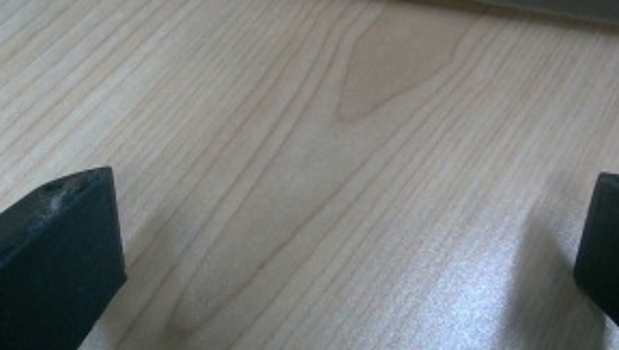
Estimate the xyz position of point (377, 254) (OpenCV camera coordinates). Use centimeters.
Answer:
(1.4, 1.7, 9.7)

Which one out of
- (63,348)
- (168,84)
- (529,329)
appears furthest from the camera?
(168,84)

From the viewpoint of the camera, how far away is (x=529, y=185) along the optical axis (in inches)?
4.10

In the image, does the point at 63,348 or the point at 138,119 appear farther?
the point at 138,119

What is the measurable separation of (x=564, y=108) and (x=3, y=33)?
0.144 m

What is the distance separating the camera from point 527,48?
12.0 centimetres

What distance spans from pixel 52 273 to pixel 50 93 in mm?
65

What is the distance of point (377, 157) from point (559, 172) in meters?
0.041

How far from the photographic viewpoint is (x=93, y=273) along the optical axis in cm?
7.5

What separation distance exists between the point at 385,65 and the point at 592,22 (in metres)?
0.058

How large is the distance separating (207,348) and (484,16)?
0.107 m

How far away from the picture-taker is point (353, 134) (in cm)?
10.9

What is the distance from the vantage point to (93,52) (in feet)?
0.389

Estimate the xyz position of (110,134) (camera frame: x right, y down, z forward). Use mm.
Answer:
(-47, -10, 109)

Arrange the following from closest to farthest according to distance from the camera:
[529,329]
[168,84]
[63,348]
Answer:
[63,348] → [529,329] → [168,84]

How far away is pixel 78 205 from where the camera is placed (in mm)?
71

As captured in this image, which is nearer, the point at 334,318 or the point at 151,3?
the point at 334,318

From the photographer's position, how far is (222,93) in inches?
4.47

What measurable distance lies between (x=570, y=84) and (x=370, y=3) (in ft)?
0.180

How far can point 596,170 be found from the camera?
106 millimetres

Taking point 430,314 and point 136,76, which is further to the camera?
point 136,76

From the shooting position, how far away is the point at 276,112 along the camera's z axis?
111 mm

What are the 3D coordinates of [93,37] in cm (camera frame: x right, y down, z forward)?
(-5.6, -3.6, 12.0)
